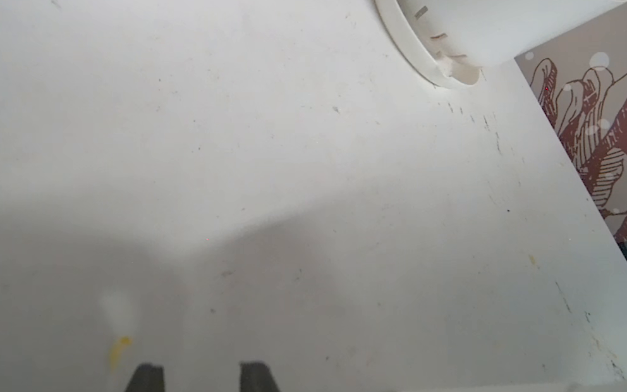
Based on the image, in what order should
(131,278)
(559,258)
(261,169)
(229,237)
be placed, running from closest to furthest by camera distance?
1. (131,278)
2. (229,237)
3. (261,169)
4. (559,258)

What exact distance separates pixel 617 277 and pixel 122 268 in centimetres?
50.6

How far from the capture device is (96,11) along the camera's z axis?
0.136m

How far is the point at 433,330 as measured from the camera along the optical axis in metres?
0.230

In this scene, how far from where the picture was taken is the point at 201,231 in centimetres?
14.3

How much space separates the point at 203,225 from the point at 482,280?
7.78 inches

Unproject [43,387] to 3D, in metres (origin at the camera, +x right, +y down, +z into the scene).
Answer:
(-0.064, 0.043, 0.095)

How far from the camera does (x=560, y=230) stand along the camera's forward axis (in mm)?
429

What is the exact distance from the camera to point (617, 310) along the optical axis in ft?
1.497

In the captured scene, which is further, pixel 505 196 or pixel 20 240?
pixel 505 196

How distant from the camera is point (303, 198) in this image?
0.190 m

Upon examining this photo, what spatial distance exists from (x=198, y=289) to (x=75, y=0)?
103 millimetres

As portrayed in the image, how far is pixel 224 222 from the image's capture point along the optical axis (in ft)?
0.498

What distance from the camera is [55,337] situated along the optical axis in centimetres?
9.9

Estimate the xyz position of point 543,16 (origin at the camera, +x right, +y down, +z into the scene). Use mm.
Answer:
(135, -104, 290)

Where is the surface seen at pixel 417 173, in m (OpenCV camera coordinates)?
(0.058, -0.014, 0.276)

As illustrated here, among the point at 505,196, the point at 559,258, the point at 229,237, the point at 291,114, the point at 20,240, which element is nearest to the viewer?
the point at 20,240

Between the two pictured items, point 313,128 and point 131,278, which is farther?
point 313,128

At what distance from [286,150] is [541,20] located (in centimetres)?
19.8

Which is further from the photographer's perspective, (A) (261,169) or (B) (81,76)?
(A) (261,169)

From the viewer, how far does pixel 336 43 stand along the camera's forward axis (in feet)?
0.853

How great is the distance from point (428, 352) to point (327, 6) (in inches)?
7.38

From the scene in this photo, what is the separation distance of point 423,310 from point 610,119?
49.0 cm
